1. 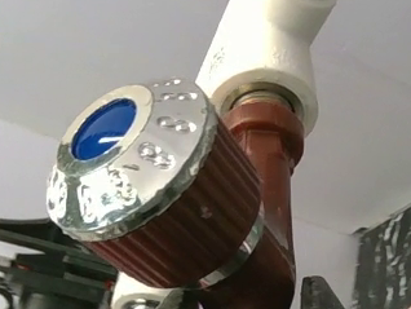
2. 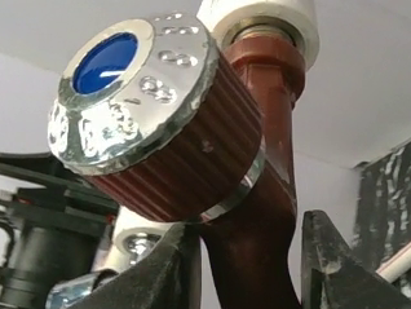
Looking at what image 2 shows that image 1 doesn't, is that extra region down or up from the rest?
Down.
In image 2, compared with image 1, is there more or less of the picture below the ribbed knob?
More.
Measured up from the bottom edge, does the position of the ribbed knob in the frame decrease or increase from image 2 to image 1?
Decrease.
